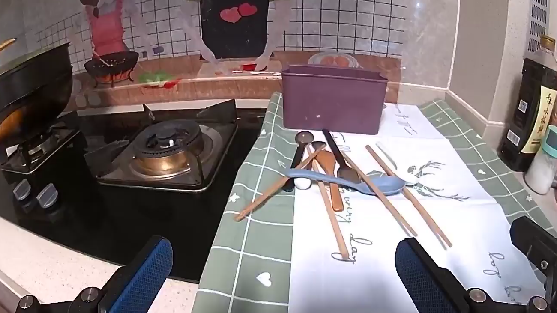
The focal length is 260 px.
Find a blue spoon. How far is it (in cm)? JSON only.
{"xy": [384, 188], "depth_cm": 32.3}
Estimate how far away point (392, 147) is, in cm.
43.3
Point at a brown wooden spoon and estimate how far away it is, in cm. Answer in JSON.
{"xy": [329, 168], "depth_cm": 37.6}
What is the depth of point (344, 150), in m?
0.429
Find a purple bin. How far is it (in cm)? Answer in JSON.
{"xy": [333, 99], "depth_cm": 44.8}
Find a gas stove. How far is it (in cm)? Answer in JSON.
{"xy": [166, 153], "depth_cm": 36.1}
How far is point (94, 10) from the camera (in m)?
0.516
